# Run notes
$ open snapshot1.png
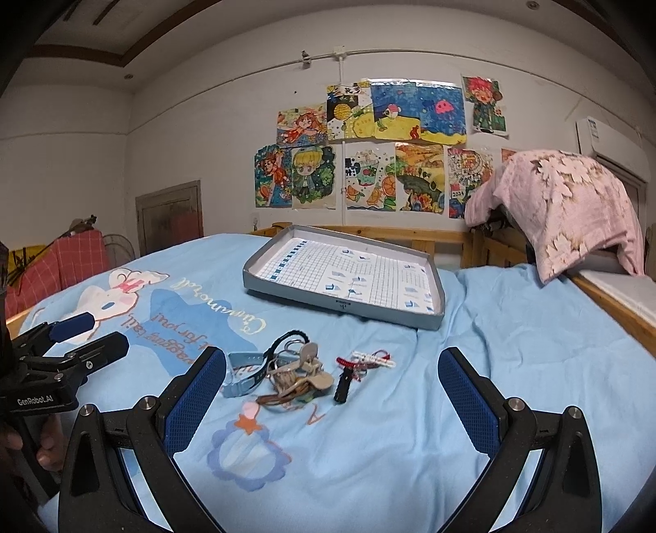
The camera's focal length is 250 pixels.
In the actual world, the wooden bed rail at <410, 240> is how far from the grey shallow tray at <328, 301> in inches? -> around 36.9 in
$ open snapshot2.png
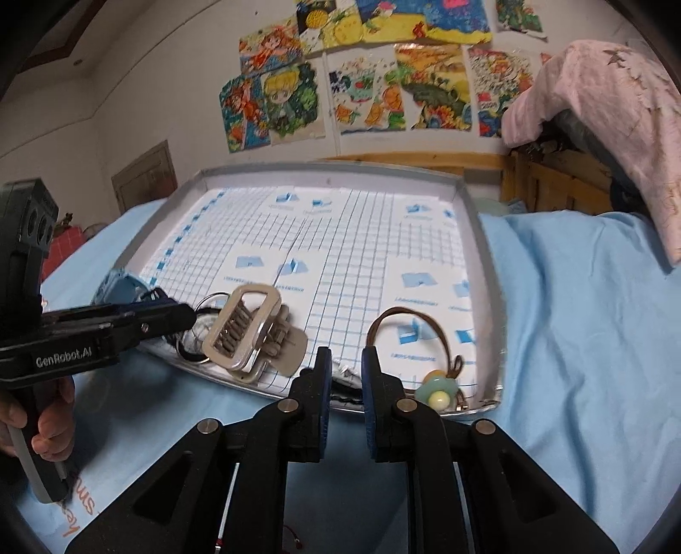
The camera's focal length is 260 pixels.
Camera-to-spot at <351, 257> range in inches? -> around 8.7 in
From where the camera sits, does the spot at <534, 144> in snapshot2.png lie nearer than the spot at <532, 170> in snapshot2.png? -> yes
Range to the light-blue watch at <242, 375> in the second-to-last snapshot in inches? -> around 10.6 in
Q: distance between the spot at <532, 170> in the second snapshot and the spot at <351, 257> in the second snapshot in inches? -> around 32.6 in
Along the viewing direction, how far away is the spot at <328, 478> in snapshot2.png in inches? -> around 4.4 in
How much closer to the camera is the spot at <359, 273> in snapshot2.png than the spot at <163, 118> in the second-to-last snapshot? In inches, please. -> 48.9 in
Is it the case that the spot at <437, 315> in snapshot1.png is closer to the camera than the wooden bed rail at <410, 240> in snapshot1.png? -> yes
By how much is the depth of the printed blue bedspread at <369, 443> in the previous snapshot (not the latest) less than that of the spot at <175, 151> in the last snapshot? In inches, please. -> 37.2 in
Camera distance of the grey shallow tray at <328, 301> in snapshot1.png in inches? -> around 15.6 in
